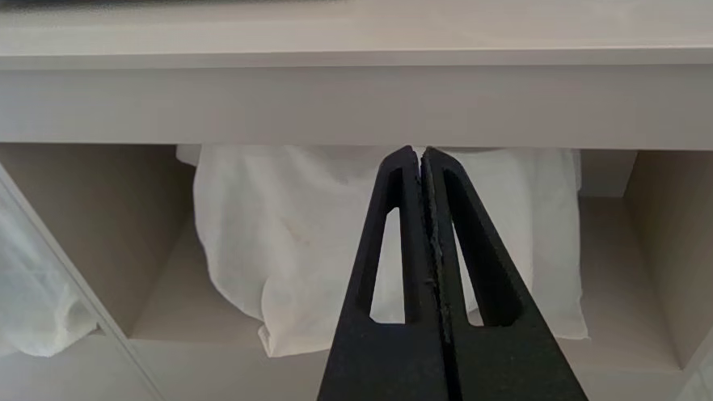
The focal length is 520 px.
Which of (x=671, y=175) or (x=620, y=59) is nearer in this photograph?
(x=620, y=59)

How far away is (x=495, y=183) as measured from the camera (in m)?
0.62

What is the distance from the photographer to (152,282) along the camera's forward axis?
0.89 m

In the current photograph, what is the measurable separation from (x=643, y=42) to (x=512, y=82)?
0.10m

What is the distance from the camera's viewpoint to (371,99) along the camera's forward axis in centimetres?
44.9

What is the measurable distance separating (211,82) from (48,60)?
5.61 inches

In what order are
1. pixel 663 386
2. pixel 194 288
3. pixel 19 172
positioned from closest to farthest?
pixel 19 172 < pixel 663 386 < pixel 194 288

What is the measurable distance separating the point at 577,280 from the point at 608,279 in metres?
0.09

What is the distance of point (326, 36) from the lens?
437 mm

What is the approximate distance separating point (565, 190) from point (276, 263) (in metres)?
0.41

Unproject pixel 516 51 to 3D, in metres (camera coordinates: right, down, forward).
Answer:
(0.124, -0.116, 0.400)

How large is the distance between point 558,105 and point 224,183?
42.9 cm

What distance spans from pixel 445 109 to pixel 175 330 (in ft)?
1.96

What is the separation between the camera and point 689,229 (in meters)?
0.70

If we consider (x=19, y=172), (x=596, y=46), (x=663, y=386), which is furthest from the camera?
(x=663, y=386)

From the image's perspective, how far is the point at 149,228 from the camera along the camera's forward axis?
0.88 meters

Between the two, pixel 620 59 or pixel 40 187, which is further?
pixel 40 187

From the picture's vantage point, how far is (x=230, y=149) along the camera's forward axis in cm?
64.8

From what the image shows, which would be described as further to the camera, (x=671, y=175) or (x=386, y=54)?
(x=671, y=175)

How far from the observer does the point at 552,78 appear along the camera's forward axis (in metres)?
0.41

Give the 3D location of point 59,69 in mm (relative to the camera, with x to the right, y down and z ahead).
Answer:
(-260, -115, 469)

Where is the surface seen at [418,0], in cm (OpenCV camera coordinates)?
(5.7, -18.2, 47.4)

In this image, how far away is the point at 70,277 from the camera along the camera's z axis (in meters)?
0.72
